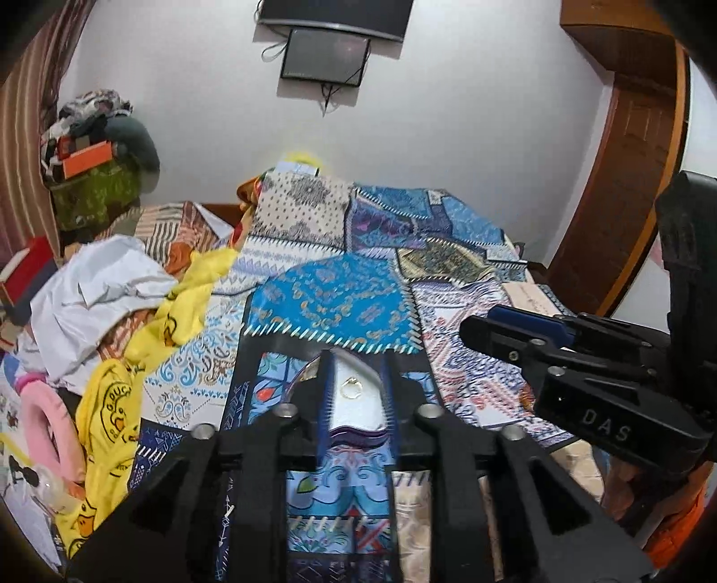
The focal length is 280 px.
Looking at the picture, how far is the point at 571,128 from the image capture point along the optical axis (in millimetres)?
1307

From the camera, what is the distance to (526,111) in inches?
49.09

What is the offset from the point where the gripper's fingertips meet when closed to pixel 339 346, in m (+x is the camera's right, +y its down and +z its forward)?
(-0.022, 0.030, 0.176)

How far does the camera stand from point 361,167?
1425 mm

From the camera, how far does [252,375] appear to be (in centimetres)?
25.3

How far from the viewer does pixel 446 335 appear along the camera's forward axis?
35.5cm

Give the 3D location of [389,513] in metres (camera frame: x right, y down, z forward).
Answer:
(0.023, 0.173, 0.159)

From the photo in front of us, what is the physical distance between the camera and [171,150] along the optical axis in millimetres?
1130

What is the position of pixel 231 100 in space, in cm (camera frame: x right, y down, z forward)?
(-65.6, -96.9, 105.9)

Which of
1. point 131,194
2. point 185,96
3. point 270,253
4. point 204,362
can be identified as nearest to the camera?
point 204,362

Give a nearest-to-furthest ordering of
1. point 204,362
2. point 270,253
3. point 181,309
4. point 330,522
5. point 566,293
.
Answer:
point 330,522 → point 204,362 → point 181,309 → point 270,253 → point 566,293

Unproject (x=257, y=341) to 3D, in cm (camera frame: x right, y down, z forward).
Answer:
(-11.3, 5.8, 28.8)

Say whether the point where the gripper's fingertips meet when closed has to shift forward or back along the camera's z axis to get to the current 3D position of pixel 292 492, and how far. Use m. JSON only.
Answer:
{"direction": "forward", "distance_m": 0.040}

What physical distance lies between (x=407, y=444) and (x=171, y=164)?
5.662 feet

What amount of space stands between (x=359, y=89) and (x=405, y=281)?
123.1 centimetres

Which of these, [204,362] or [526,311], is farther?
[204,362]

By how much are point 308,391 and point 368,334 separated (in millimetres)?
246

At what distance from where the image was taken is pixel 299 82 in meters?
1.076

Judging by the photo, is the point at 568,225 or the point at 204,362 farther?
the point at 568,225

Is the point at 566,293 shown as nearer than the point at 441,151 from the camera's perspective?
No

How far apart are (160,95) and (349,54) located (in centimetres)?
103.7

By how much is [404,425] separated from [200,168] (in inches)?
64.64

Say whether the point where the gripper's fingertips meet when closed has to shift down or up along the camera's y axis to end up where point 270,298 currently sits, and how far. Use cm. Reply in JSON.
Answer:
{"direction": "up", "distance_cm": 2.4}

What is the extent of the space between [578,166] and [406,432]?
2450mm

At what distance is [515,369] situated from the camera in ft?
0.889

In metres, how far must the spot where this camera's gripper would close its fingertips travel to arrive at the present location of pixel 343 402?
0.121

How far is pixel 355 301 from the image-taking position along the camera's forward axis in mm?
373
